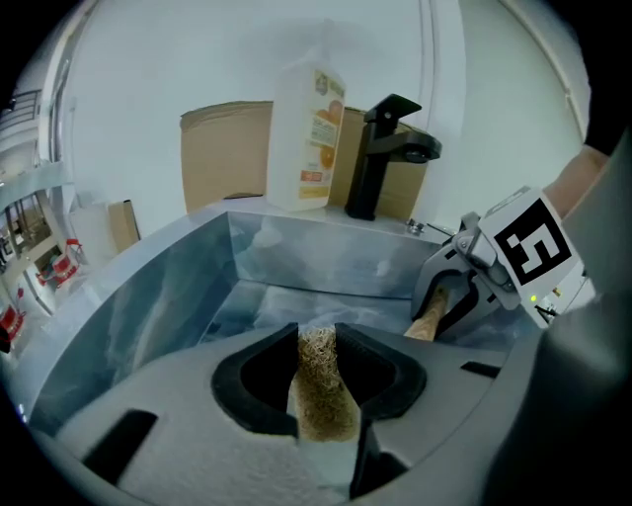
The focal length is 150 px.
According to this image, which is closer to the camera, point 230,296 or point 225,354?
point 225,354

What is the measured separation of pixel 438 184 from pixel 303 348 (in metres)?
0.435

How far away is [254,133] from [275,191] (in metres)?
0.179

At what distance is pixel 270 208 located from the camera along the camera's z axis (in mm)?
216

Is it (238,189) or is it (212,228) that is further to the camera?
(238,189)

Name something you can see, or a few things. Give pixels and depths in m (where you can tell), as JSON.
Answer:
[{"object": "black faucet", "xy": [380, 158]}, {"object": "white plastic bottle", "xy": [311, 132], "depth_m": 0.162}]

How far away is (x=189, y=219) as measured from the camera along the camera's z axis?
0.150 m

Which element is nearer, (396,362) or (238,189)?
(396,362)

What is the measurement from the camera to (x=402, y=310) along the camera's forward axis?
246 mm

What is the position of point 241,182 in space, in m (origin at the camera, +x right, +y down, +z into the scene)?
(-0.172, -0.160, 0.306)

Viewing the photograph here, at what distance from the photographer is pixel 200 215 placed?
0.164 m

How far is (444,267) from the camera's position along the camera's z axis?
13.8 centimetres

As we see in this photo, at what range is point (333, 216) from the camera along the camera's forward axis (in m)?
0.221

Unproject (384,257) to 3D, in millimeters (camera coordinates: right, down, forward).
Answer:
(107, 9, 221)

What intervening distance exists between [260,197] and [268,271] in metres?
0.146

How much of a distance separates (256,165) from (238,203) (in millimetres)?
124

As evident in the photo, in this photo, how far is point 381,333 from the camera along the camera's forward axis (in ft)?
0.255

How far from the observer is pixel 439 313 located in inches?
6.65
